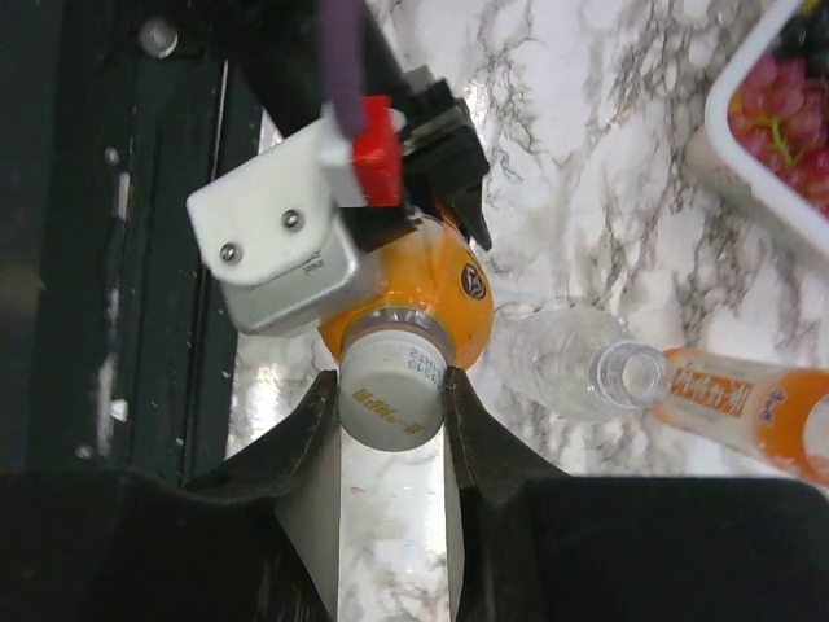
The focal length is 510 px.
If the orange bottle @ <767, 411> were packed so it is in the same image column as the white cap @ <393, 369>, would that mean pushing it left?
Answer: Yes.
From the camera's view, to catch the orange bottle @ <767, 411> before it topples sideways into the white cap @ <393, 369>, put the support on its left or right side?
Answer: Left.
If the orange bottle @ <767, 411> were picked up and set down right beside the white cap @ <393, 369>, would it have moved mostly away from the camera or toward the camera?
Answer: Toward the camera.
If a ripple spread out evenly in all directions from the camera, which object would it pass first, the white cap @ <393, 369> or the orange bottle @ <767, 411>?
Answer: The white cap.
